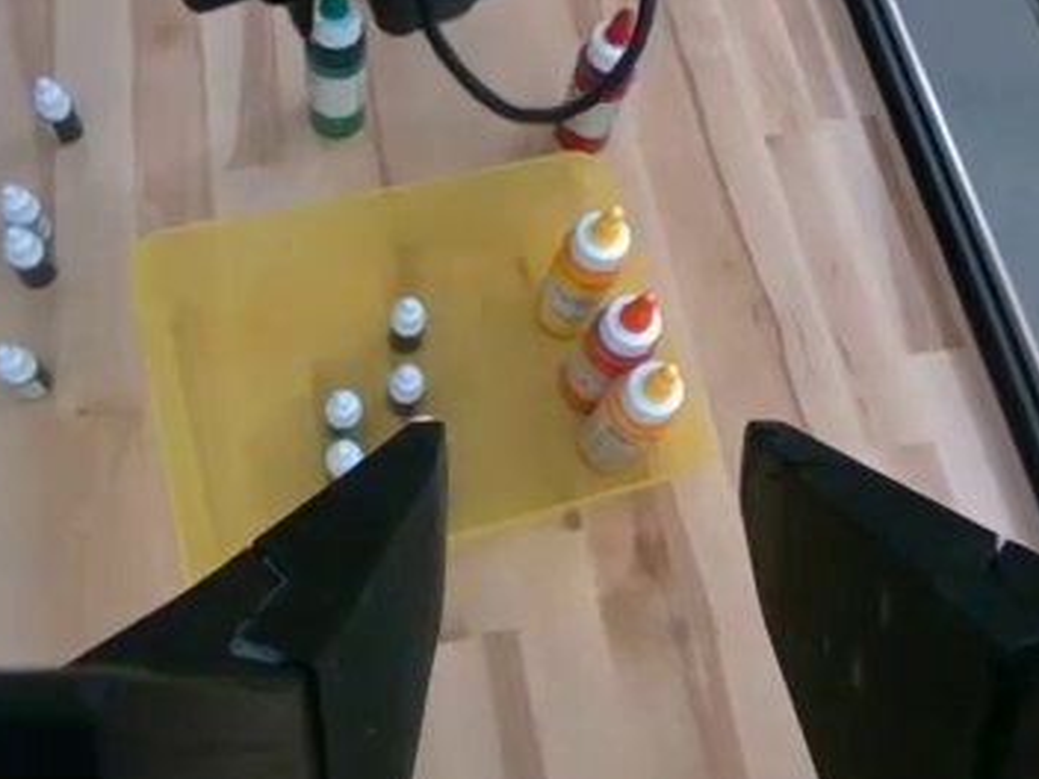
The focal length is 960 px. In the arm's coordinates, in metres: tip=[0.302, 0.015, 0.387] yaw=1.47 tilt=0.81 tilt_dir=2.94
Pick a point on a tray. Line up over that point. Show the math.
Tray: at (264, 346)
Going straight down, the gripper lands at: (460, 697)
Error right in the image ≈ -0.112 m
Error up in the image ≈ 0.178 m
Image right, in the arm's axes = (cos(yaw), sin(yaw)) = (cos(1.47), sin(1.47)) = (0.101, 0.995)
Image up, in the arm's axes = (-sin(yaw), cos(yaw)) = (-0.995, 0.101)
Move = error right × image right + error up × image up = -0.112 × (0.101, 0.995) + 0.178 × (-0.995, 0.101) = (-0.188, -0.093) m
New position = tip + move = (0.302, 0.015) + (-0.188, -0.093) = (0.114, -0.078) m
Length of the move = √((-0.188)² + (-0.093)²) = 0.210 m
Lined up before moving (within 0.02 m)? 0.210 ≥ 0.02, so no
